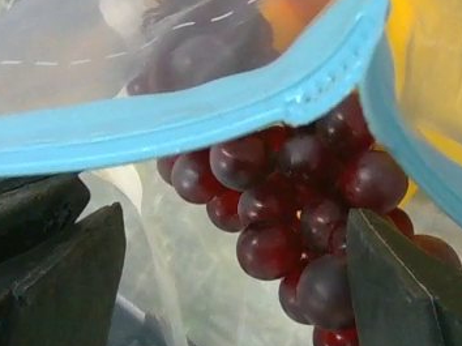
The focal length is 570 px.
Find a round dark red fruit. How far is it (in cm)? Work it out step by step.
Position in the image: (323, 285)
Endpoints: (318, 259), (329, 329)
Size in pixels = sqrt((329 - 318)^2 + (329 - 259)^2) = 71 px
Actual size: about 1.9 cm
Distance = focal length * actual size / size in pixels = 570 * 1.9 / 71 = 15.3 cm
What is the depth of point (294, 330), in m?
0.35
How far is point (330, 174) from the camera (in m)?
0.18
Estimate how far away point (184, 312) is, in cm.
40.7
